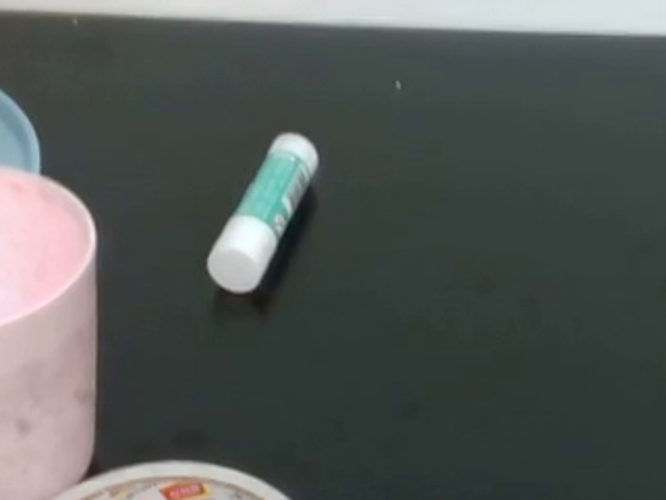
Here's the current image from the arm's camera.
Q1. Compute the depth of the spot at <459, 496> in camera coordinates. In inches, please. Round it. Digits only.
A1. 15

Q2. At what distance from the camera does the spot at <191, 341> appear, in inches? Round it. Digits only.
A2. 17

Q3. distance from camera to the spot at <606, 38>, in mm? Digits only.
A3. 606

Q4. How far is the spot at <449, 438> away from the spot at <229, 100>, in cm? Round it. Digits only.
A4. 22

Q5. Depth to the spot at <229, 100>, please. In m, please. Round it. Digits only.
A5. 0.56

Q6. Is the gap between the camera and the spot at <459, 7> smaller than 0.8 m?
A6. yes

